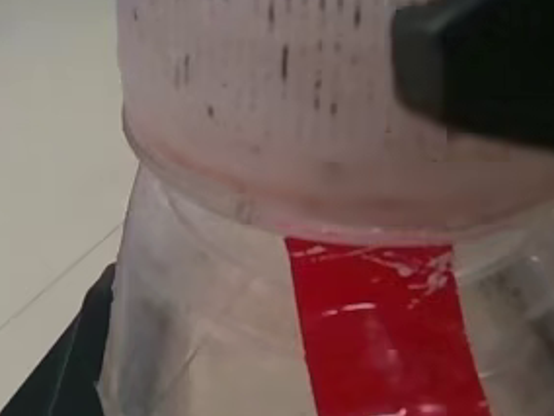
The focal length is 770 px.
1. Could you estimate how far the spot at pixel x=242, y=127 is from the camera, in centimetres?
I'd say 5.7 cm.
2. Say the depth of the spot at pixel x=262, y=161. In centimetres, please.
Estimated at 5.7 cm.
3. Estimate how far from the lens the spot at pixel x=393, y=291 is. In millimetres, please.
The spot at pixel x=393, y=291 sits about 60 mm away.
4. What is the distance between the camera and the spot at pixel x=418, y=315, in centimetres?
6.0 cm.
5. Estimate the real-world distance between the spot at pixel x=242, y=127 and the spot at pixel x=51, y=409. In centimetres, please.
About 2.9 cm apart.
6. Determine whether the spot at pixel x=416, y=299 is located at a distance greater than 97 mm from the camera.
no
